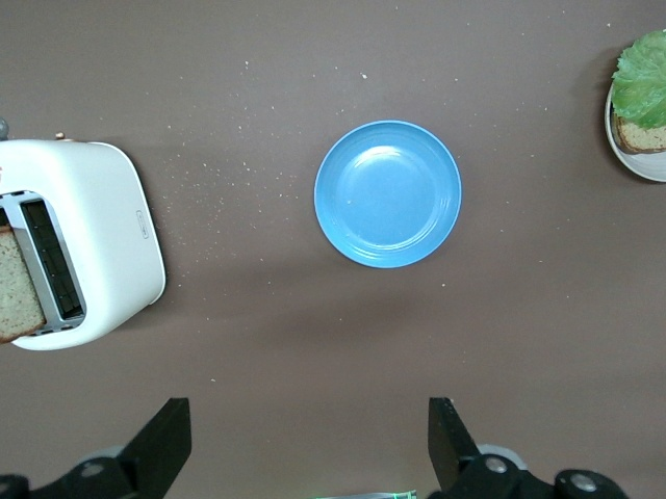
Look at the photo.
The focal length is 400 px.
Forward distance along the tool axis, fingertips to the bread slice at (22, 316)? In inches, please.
about 9.3 inches
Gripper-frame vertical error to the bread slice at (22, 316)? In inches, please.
down: 0.8 inches
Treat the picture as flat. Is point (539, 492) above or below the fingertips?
below
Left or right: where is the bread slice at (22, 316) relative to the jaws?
left
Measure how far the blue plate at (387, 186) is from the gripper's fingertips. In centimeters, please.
about 42.6 centimeters
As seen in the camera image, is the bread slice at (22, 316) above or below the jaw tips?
above
